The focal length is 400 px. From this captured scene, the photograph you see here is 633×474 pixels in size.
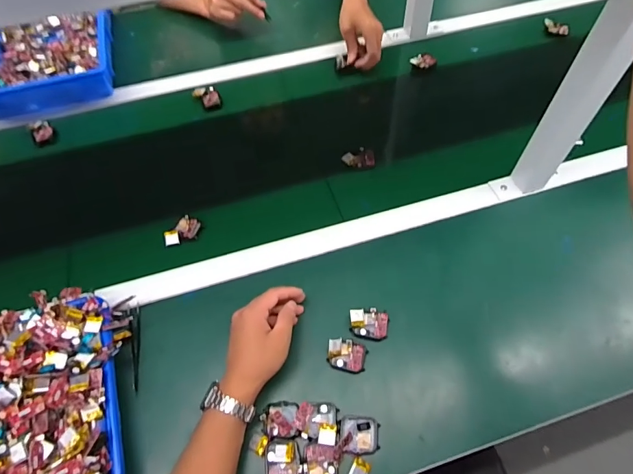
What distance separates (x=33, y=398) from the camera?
0.434 m

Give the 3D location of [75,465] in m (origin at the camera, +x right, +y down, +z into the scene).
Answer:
(-0.242, 0.230, 0.412)

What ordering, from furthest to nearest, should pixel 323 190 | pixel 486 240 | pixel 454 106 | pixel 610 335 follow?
pixel 454 106, pixel 323 190, pixel 486 240, pixel 610 335

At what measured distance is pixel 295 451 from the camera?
0.450 m

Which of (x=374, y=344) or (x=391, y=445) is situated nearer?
(x=391, y=445)

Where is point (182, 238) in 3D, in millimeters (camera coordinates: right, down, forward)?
(-198, 1, 604)

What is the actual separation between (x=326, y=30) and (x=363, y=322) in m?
0.744

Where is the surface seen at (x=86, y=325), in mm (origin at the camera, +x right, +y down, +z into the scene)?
(-285, 109, 507)

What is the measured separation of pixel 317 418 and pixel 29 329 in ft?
1.155

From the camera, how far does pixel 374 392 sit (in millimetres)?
484

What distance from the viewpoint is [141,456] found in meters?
0.479

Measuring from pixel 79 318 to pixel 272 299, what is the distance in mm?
248

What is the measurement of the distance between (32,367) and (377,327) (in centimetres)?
39.7

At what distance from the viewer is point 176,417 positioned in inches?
19.89

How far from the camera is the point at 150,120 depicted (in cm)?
76.7

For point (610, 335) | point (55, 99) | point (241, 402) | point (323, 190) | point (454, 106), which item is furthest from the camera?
point (454, 106)

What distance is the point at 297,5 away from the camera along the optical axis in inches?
35.96

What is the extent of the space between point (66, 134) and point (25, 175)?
0.778ft

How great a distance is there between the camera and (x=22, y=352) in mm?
459

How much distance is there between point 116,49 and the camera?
85.5cm

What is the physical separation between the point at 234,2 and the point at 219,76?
15.7 cm

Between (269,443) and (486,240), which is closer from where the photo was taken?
(269,443)

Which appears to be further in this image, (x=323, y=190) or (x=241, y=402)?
(x=323, y=190)
